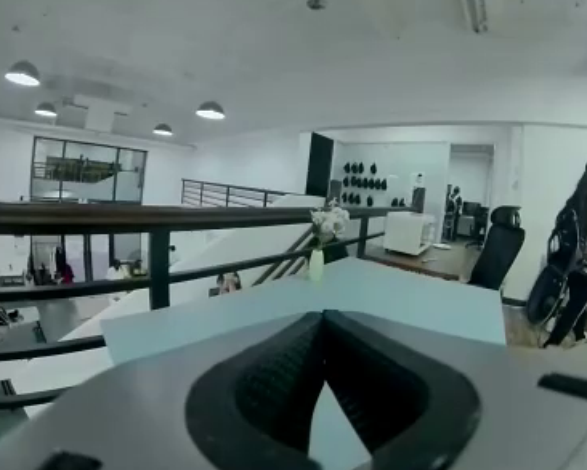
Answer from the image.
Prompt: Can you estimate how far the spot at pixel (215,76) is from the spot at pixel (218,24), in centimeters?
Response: 161.7 centimeters

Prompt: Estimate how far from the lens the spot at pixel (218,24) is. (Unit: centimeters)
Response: 269.3 centimeters

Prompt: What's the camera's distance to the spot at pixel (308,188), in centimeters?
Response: 471.3 centimeters

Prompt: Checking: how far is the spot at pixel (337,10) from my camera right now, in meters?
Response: 2.249 meters

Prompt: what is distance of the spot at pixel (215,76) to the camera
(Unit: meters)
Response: 4.224 meters

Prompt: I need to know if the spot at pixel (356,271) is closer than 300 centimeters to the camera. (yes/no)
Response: Yes

